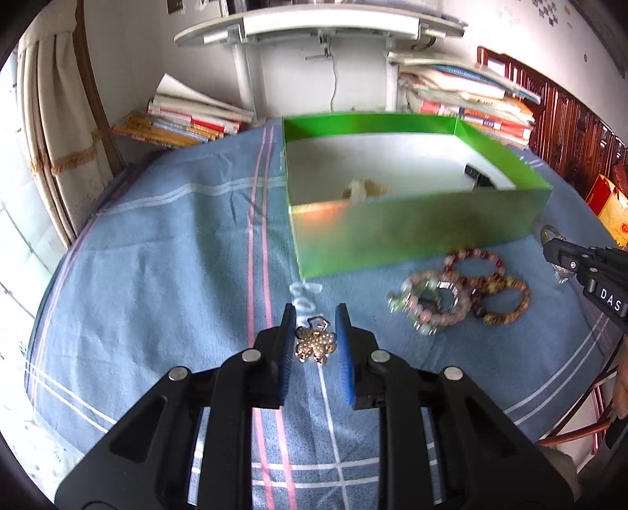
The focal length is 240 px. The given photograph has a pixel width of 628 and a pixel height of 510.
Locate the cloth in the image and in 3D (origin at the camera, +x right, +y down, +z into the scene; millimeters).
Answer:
[156,254], at (-177, 6, 232)

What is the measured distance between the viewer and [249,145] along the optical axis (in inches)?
15.87

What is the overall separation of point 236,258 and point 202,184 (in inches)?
6.67

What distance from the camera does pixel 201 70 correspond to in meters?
0.43

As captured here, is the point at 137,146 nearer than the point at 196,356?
No

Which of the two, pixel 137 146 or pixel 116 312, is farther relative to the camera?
pixel 137 146

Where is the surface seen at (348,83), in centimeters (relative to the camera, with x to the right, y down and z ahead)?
(9.0, -42.8, 51.4)

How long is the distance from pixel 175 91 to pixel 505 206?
21.01 inches

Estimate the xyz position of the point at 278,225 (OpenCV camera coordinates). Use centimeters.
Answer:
(-3.6, -2.4, 24.6)

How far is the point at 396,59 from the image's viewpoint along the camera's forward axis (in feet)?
0.93

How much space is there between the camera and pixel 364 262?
0.624 ft

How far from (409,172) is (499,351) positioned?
249 millimetres

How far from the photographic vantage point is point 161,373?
0.465 feet

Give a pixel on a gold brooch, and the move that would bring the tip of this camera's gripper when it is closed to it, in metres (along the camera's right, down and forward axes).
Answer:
(315, 345), offset (0.001, 0.018, -0.006)

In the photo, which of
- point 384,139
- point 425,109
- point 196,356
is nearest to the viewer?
point 196,356

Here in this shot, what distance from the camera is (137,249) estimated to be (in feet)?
0.79

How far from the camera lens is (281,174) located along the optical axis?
32.0 cm

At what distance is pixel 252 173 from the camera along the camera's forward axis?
32.7 cm

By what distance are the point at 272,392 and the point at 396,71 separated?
2.040 ft
